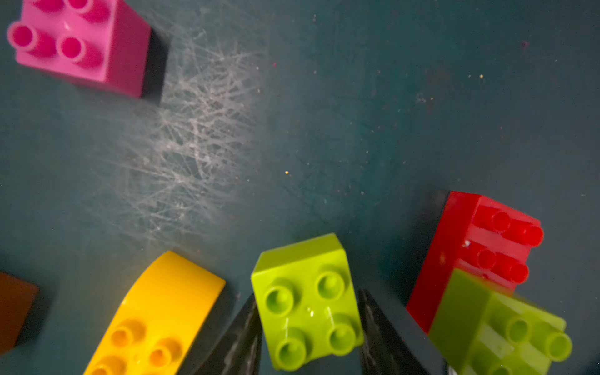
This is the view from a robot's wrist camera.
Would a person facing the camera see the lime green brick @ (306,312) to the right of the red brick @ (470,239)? Yes.
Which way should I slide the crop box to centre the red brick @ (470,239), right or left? Right.
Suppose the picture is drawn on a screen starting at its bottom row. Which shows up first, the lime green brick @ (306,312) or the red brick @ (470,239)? The lime green brick.
